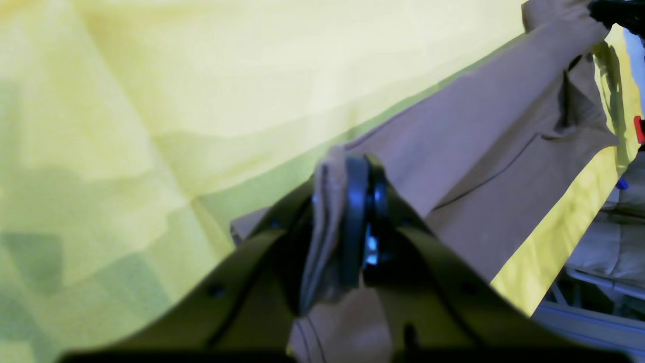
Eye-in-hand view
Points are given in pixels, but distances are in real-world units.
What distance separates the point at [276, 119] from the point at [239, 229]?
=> My estimate is 0.072 metres.
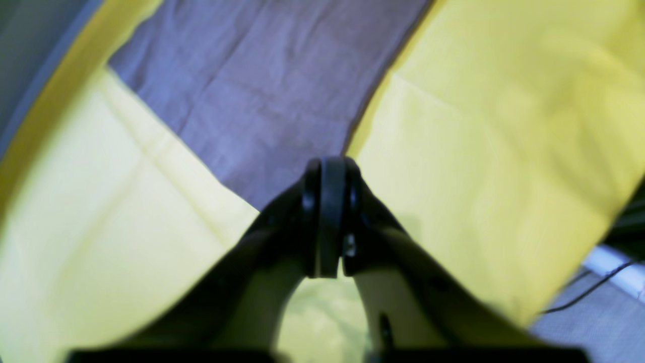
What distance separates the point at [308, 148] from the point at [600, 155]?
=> My estimate is 0.214 metres.
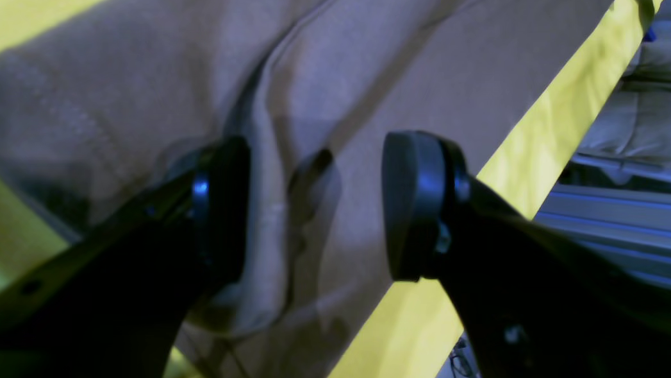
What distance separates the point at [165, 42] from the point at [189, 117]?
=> My estimate is 0.025 metres.
